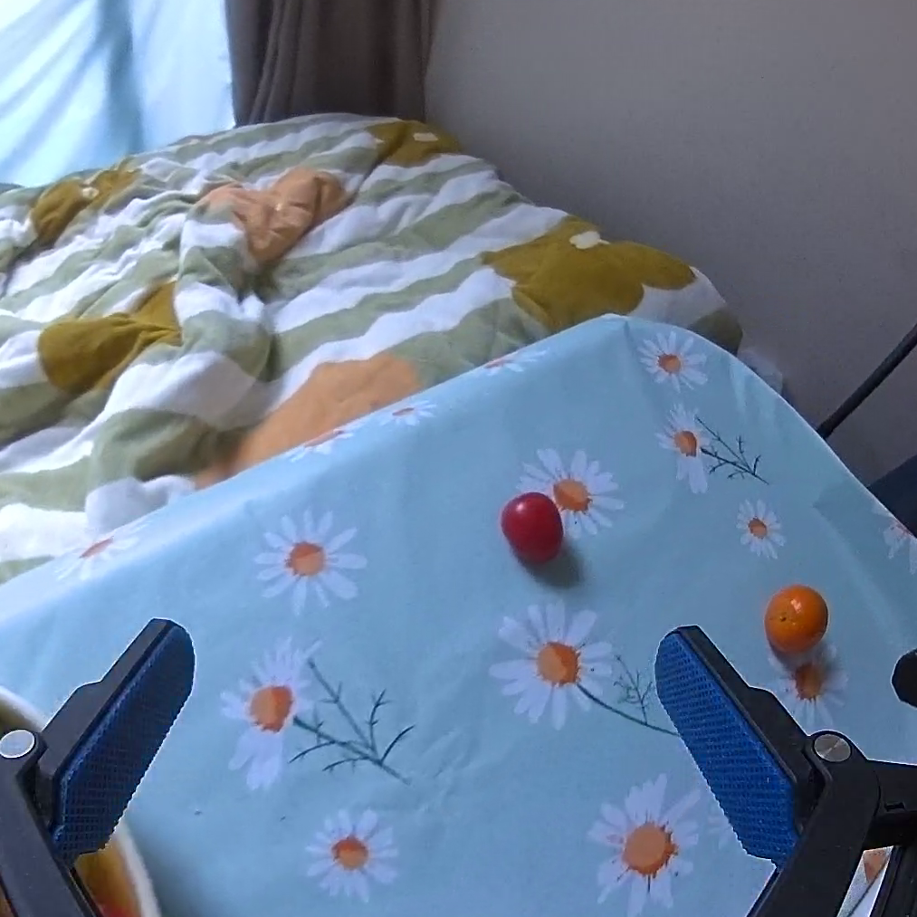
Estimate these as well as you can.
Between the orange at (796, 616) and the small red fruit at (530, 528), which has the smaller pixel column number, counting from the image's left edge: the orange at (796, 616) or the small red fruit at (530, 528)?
the small red fruit

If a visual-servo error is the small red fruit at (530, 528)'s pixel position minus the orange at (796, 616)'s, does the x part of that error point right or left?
left

